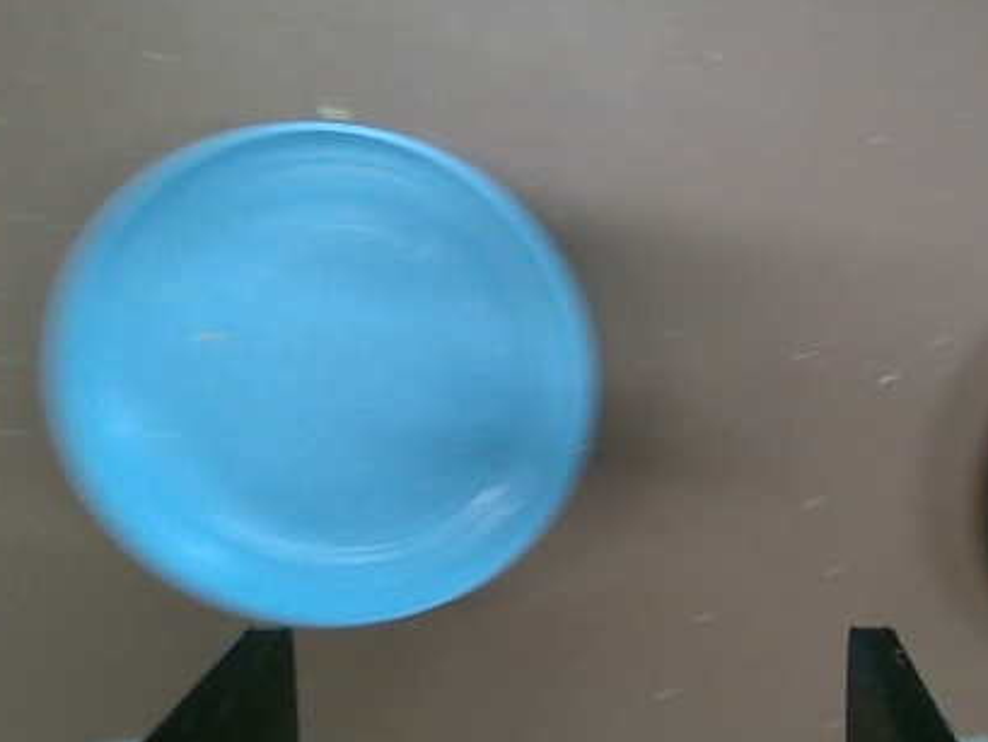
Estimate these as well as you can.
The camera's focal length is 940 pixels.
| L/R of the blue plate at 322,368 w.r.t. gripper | Left |
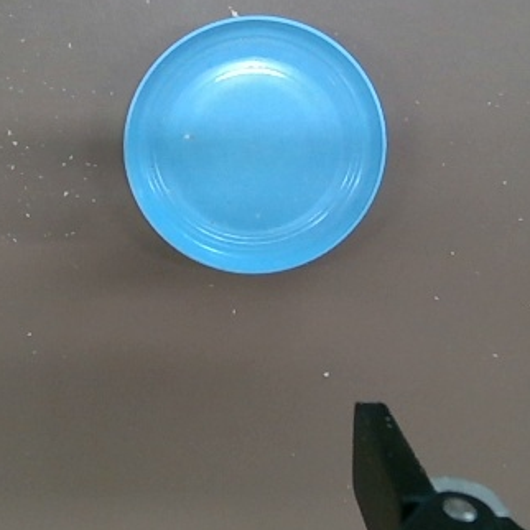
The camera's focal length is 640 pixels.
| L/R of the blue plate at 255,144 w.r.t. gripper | Right |
